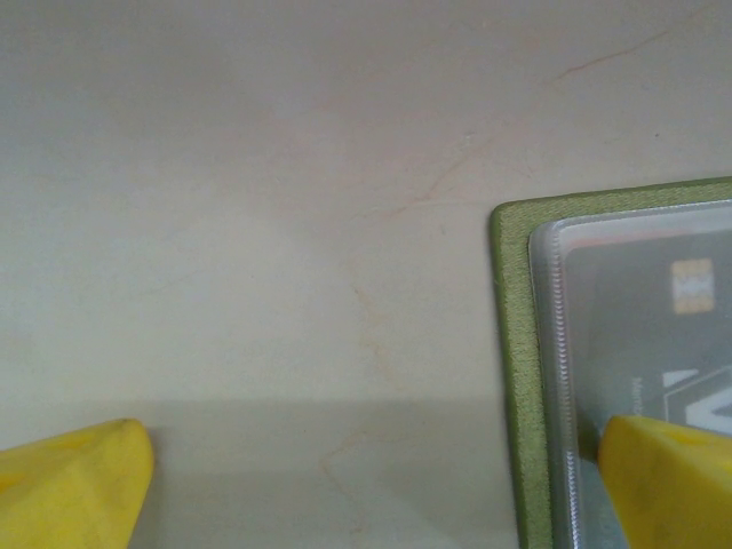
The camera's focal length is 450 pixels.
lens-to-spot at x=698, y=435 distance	7.9 cm
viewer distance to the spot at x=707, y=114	10.1 cm
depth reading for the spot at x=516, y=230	10.0 cm
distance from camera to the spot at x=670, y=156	10.1 cm
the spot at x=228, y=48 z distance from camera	9.7 cm
